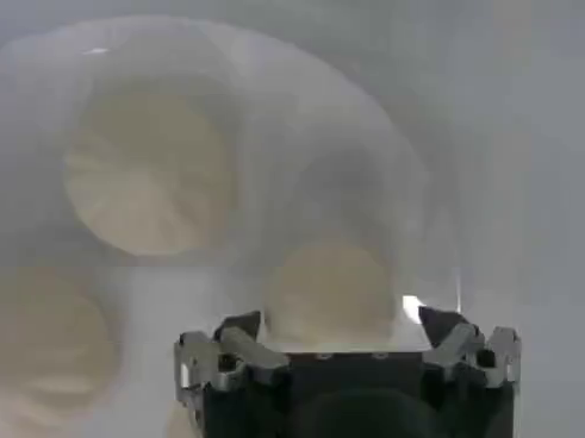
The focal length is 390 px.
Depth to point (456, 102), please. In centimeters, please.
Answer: Approximately 25.2 centimeters.
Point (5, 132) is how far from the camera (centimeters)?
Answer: Approximately 19.5 centimeters.
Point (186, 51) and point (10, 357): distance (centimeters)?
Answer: Approximately 17.7 centimeters.
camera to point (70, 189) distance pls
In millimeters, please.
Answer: Approximately 200 millimeters.
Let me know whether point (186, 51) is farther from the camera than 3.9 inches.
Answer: Yes.
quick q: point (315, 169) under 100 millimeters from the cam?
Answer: No.
